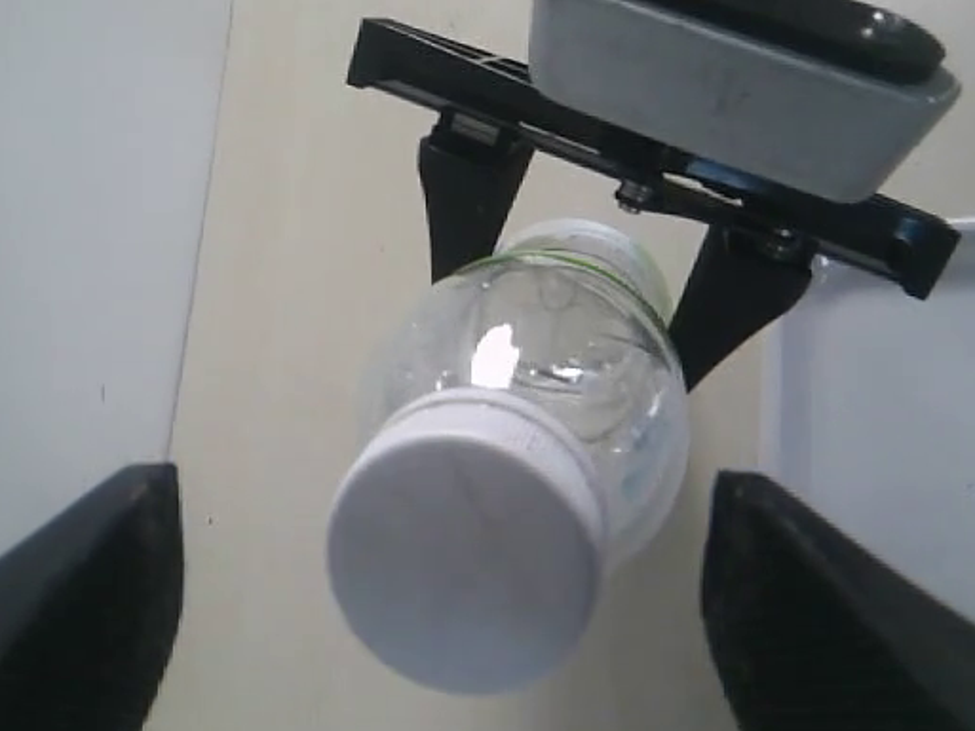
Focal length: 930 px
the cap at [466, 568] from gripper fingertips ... 0.004 meters.
